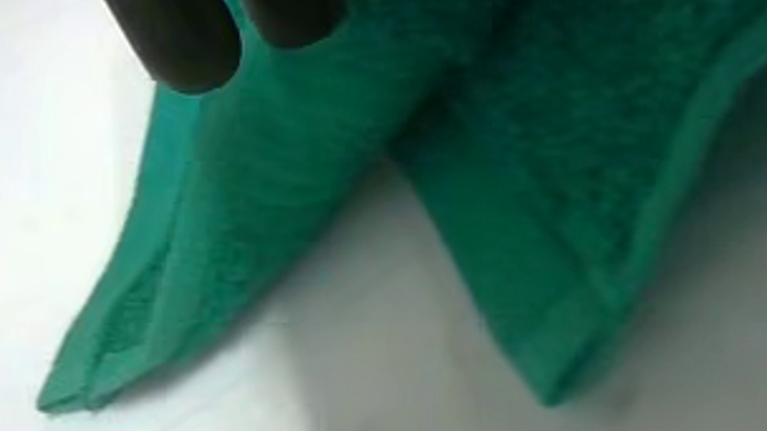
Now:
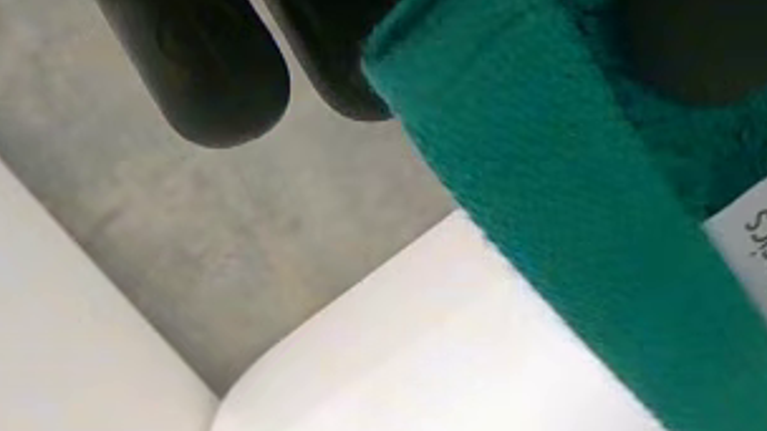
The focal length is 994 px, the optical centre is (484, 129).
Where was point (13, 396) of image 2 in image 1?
out of view
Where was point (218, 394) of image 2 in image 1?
out of view
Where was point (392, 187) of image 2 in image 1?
out of view
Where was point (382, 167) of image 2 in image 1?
out of view
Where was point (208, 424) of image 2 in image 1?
out of view
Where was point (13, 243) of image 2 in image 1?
out of view
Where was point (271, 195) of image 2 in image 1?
out of view
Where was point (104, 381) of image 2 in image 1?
out of view
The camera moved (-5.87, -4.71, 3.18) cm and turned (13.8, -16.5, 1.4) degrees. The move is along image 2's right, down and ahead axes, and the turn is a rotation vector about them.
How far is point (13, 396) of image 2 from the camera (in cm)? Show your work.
Match in image 1: out of view, so can't triangulate
Estimated depth ≈ 48.4 cm
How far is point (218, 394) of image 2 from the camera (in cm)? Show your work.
Match in image 1: out of view, so can't triangulate
Estimated depth ≈ 67.4 cm
